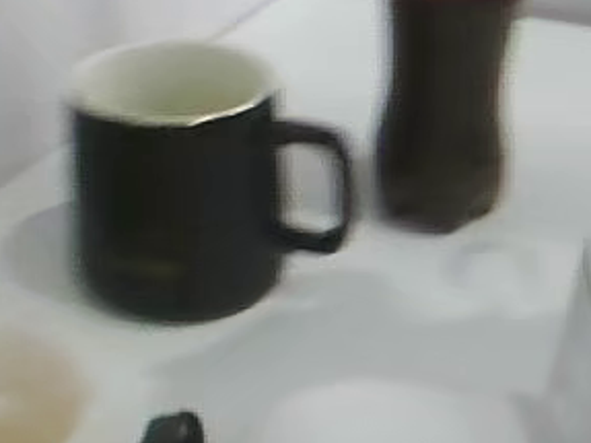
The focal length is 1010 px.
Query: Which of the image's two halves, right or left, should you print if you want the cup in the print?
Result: left
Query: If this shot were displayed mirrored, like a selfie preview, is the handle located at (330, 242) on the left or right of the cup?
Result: left
